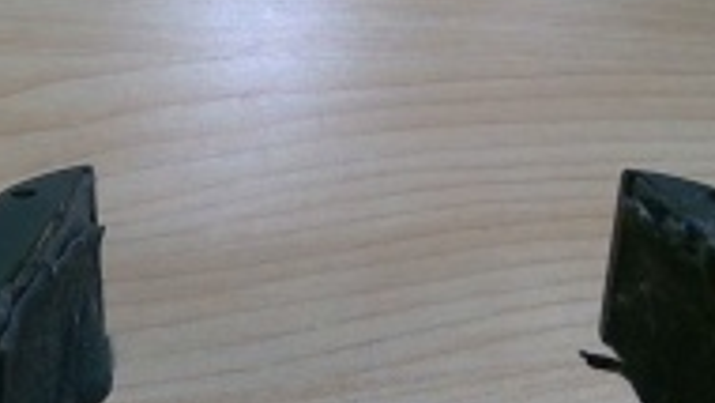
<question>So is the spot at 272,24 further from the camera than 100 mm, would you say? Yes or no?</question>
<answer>yes</answer>
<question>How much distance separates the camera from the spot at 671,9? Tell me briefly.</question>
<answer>The camera is separated from the spot at 671,9 by 258 mm.</answer>
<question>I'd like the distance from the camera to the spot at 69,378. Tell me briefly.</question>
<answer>The spot at 69,378 has a depth from the camera of 83 mm.</answer>
